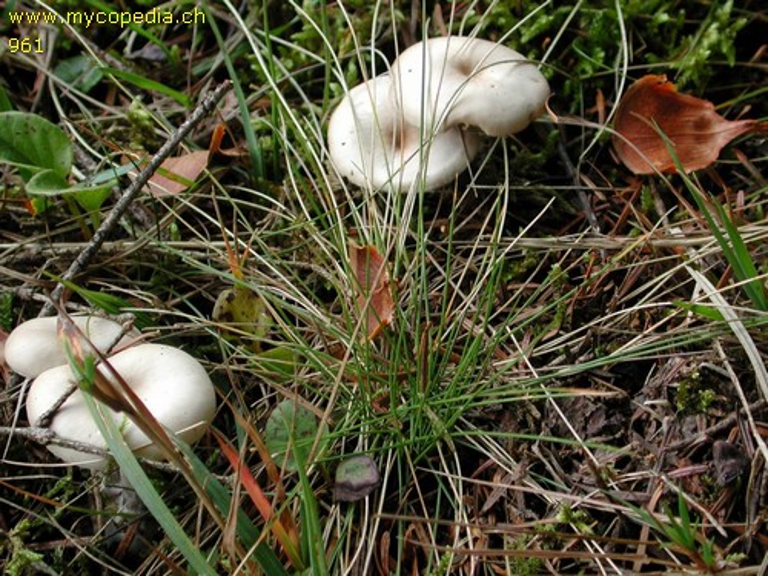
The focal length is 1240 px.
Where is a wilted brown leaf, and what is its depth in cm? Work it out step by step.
Position in the image: (372, 288)
Opposite edges: (364, 246), (378, 334)
Span in pixels = √((378 - 364)² + (334 - 246)²) = 89 px
Actual span ≈ 2.5 cm
Distance from the camera = focal length × actual span / span in pixels = 1240 × 2.5 / 89 = 34.8 cm
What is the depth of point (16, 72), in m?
0.420
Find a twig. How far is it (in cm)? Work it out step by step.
Position in the image: (132, 192)
Opposite edges: (40, 315), (225, 82)
Span in pixels = √((225 - 40)² + (315 - 82)²) = 298 px
Actual span ≈ 8.6 cm
Distance from the camera = focal length × actual span / span in pixels = 1240 × 8.6 / 298 = 35.8 cm
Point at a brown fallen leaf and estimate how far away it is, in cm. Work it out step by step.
Position in the image: (188, 166)
Opposite edges: (151, 191), (225, 132)
Span in pixels = √((225 - 151)² + (191 - 132)²) = 95 px
Actual span ≈ 2.9 cm
Distance from the camera = focal length × actual span / span in pixels = 1240 × 2.9 / 95 = 37.9 cm
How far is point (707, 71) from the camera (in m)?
0.379
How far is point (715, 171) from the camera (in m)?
0.371
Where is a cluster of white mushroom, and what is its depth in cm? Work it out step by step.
Position in the image: (433, 112)
Opposite edges: (331, 158), (535, 66)
Span in pixels = √((535 - 331)² + (158 - 66)²) = 224 px
Actual span ≈ 6.5 cm
Distance from the camera = focal length × actual span / span in pixels = 1240 × 6.5 / 224 = 36.0 cm
